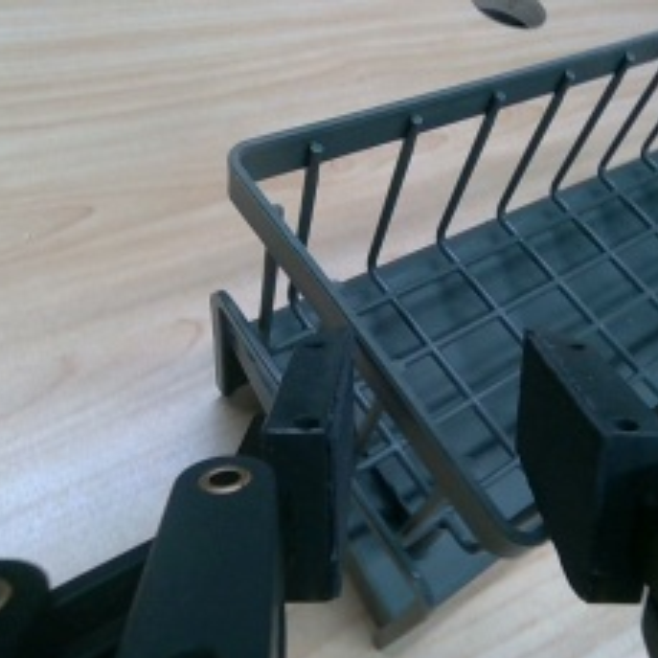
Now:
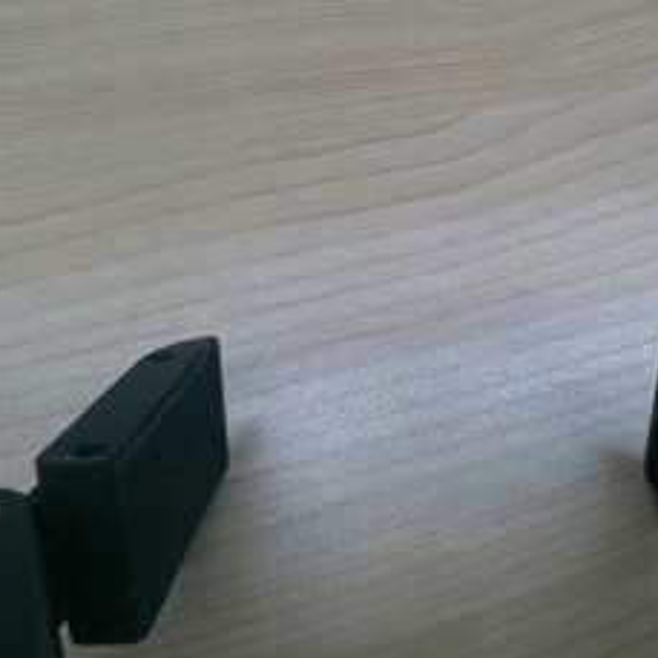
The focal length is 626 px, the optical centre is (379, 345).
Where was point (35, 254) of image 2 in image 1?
out of view
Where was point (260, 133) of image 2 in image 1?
out of view
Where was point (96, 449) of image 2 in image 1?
on the gripper
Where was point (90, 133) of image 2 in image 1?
out of view
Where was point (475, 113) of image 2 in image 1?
out of view
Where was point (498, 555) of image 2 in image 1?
out of view
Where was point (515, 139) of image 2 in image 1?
out of view
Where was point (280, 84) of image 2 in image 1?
out of view
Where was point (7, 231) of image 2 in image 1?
out of view
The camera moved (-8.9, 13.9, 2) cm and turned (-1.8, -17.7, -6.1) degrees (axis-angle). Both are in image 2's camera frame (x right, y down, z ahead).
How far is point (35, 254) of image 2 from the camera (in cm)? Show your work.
Same point in image 1: out of view, so can't triangulate
Depth ≈ 13.1 cm
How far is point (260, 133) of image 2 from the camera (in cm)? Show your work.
Same point in image 1: out of view, so can't triangulate
Depth ≈ 14.8 cm
